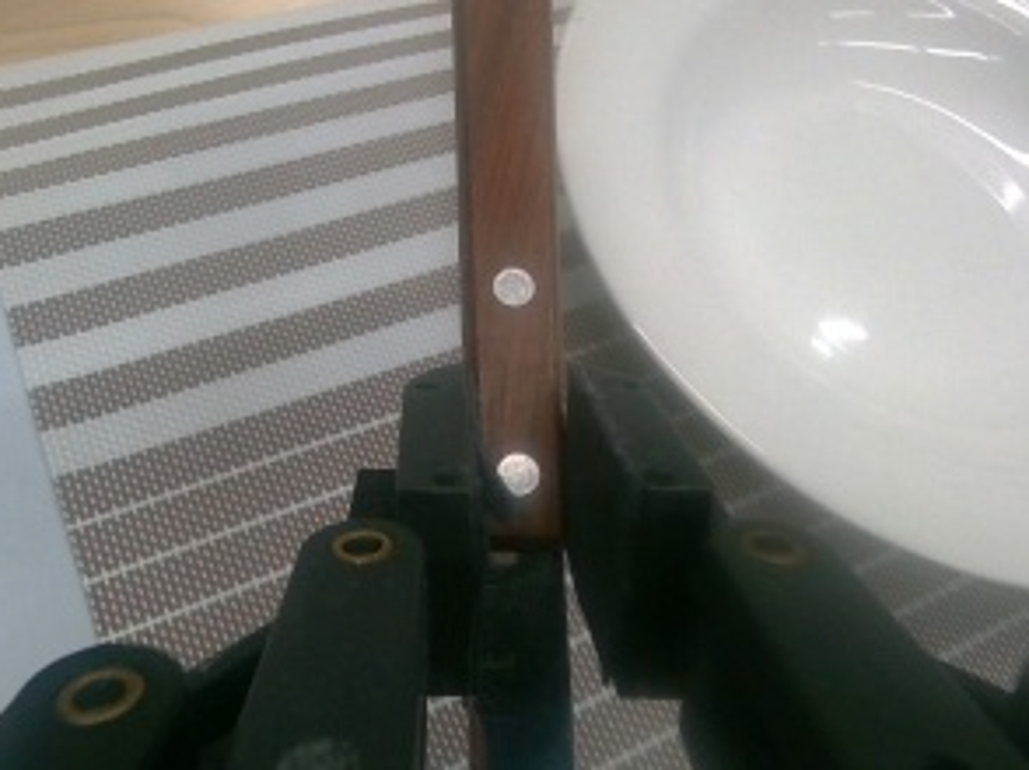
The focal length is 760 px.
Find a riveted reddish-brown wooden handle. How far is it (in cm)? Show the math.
Position in the image: (509, 264)
Endpoints: (464, 274), (559, 270)
Apparent size = √((559 − 464)² + (274 − 270)²) = 95 px
Actual size ≈ 1.3 cm
Distance = focal length × actual size / apparent size = 760 × 1.3 / 95 = 10.4 cm
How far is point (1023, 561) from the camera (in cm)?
15.3
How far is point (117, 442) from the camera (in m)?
0.173
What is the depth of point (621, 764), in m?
0.160
